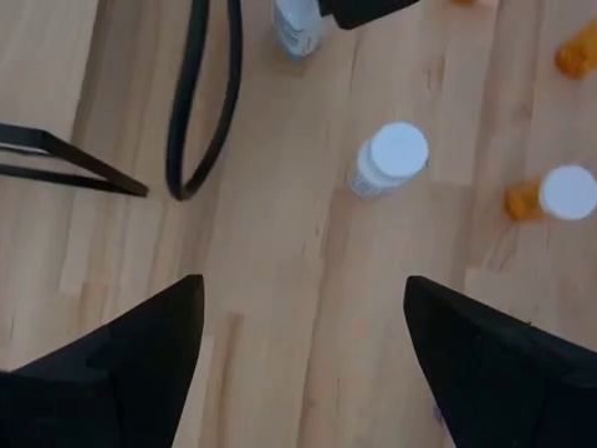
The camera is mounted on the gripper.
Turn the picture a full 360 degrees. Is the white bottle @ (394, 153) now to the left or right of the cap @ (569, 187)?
left
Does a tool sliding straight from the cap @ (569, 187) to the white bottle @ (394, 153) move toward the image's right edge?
no
